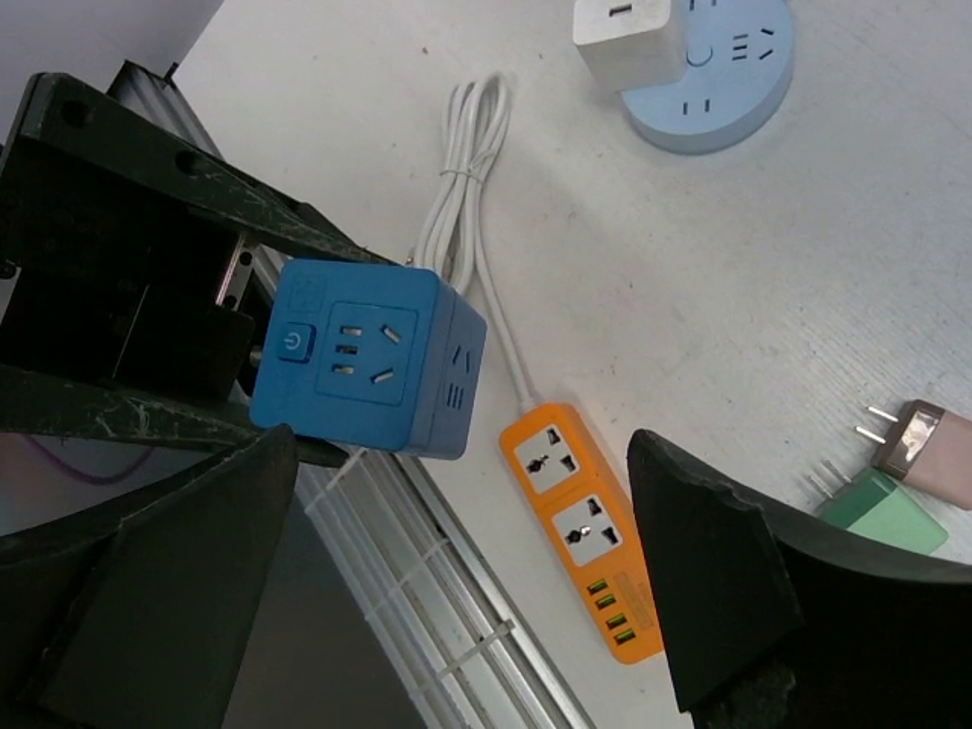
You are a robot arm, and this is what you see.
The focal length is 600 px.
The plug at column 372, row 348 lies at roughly 0.19 m from the camera.
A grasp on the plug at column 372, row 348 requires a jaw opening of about 0.08 m.
